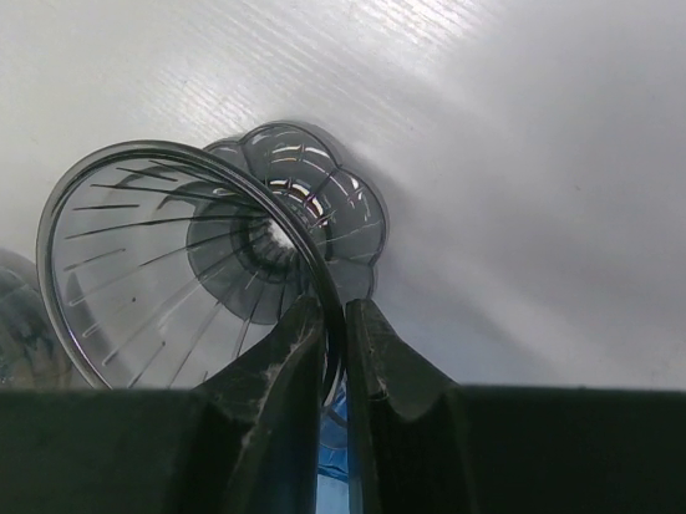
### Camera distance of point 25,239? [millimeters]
Estimated at 267 mm.

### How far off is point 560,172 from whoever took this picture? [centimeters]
About 18.2 cm from the camera.

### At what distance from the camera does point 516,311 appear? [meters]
0.208 m, roughly.

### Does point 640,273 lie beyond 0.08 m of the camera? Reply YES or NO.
YES

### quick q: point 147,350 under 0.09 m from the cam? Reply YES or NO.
NO

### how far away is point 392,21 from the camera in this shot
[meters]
Approximately 0.177 m.

